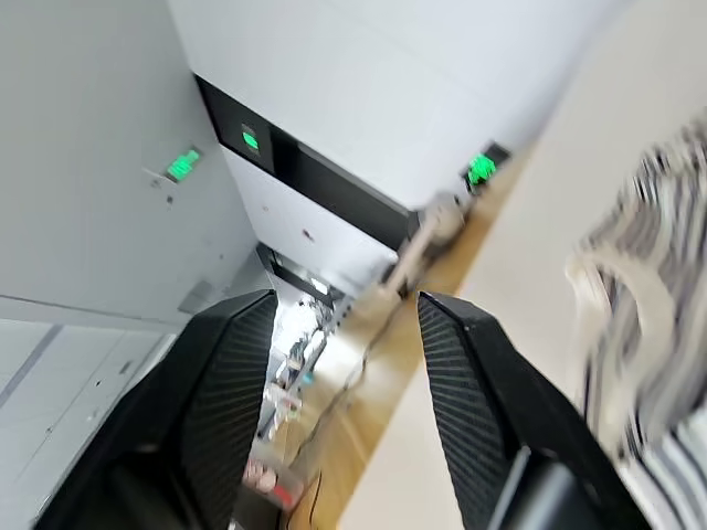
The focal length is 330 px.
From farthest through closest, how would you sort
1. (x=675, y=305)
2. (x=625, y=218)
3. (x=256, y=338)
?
1. (x=625, y=218)
2. (x=675, y=305)
3. (x=256, y=338)

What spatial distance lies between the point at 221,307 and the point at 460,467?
0.064m

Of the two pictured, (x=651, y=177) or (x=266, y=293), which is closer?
(x=266, y=293)

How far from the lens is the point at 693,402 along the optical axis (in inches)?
5.79

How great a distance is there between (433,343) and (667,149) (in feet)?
1.013

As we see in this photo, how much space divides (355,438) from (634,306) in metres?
0.460

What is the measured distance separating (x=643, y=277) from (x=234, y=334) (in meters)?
0.249

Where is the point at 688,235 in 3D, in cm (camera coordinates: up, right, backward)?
(2.8, 20.0, -19.9)

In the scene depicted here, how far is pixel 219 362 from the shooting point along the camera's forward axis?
0.066m

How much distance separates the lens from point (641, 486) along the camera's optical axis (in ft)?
0.481

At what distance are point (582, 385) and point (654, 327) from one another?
0.164ft

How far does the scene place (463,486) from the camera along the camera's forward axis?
72mm

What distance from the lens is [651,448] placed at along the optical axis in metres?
0.152

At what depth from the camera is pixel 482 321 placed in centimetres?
7.2

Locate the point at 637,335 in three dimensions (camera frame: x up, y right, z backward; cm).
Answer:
(-3.0, 16.0, -18.9)

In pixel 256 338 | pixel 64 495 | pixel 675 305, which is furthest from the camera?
pixel 675 305

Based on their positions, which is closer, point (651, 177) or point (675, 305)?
point (675, 305)

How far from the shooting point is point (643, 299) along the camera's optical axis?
0.199 metres

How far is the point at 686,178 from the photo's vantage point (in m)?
0.226

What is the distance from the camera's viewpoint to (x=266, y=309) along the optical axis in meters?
0.093

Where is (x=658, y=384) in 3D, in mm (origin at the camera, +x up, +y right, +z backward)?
(-51, 151, -165)

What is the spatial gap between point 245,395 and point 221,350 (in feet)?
0.056

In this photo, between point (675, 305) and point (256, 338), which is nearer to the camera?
point (256, 338)
